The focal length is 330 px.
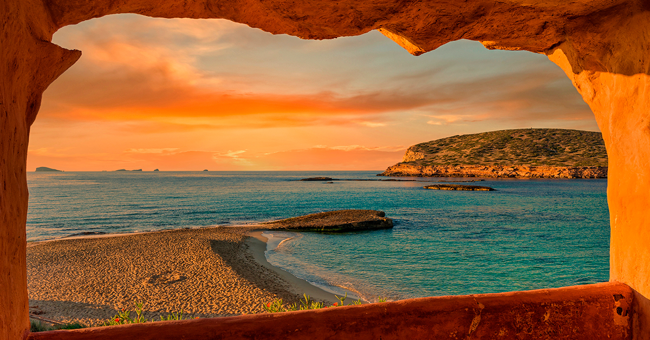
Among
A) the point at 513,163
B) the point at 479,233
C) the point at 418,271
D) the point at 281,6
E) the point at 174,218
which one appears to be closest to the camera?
the point at 281,6

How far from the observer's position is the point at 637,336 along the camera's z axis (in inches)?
115

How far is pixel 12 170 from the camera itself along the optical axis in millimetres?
2047

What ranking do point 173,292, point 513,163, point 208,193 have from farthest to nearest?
point 513,163 > point 208,193 > point 173,292

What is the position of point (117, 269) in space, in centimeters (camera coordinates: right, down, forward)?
(-766, 369, 1237)

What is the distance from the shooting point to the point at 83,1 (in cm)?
231

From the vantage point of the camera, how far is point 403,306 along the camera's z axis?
8.42ft

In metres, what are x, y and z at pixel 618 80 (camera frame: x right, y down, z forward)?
(2.64, -0.81, 3.01)

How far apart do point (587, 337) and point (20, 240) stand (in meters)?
4.38

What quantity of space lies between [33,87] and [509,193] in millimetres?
49012

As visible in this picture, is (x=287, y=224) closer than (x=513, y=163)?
Yes

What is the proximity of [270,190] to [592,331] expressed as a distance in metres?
58.9

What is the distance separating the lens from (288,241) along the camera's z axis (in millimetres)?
18141

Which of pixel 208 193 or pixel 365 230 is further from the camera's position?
pixel 208 193

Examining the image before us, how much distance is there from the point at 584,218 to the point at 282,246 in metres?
22.0

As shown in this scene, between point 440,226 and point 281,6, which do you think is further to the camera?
point 440,226

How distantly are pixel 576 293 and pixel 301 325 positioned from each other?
2390mm

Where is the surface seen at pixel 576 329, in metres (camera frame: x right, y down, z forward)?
(2.14, 1.36, 2.84)

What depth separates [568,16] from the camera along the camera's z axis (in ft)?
9.96

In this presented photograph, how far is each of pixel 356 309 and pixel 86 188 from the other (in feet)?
258

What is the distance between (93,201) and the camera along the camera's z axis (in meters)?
40.8

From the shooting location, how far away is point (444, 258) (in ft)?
47.2

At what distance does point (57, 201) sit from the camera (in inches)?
1585
